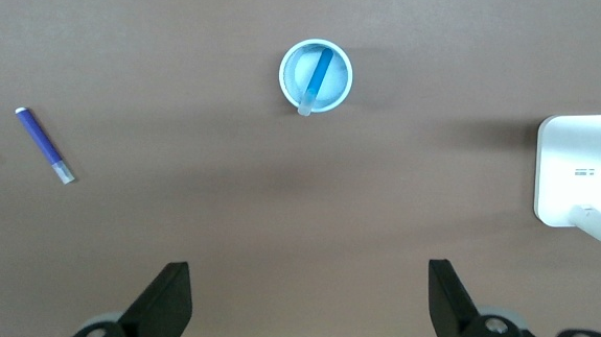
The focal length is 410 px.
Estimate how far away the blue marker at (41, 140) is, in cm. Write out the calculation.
True size ≈ 13.3 cm
Edge pixels: (19, 107), (70, 181)
Apparent size = √((70 − 19)² + (181 − 107)²) = 90 px
Depth = focal length × true size / apparent size = 410 × 13.3 / 90 = 60.6 cm
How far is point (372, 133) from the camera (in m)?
0.605
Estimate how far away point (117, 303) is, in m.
0.665
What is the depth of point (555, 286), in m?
0.635
